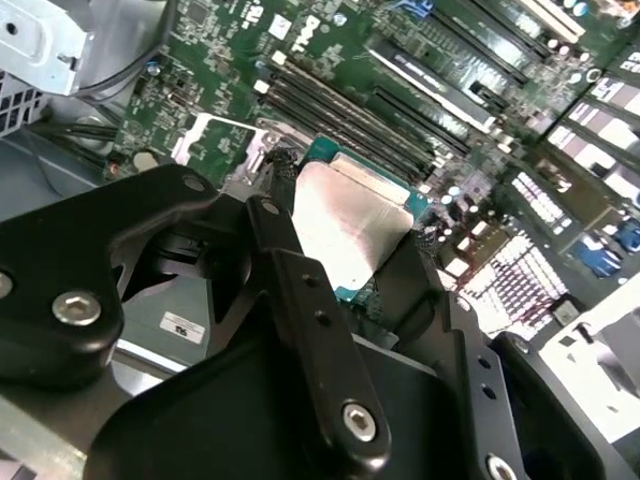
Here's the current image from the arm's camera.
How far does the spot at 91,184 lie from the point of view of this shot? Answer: 35.6 cm or so.
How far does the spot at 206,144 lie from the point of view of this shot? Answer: 34.3 cm or so.
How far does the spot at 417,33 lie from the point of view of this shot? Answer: 29.6 cm or so.
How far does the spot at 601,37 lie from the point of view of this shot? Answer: 29.3 cm or so.
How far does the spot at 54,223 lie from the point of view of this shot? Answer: 7.4 cm or so.
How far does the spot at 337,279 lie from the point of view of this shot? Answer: 15.8 cm or so.
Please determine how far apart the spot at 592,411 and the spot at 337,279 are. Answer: Just about 53.2 cm.
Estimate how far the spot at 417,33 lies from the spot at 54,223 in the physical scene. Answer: Somewhere around 28.6 cm.
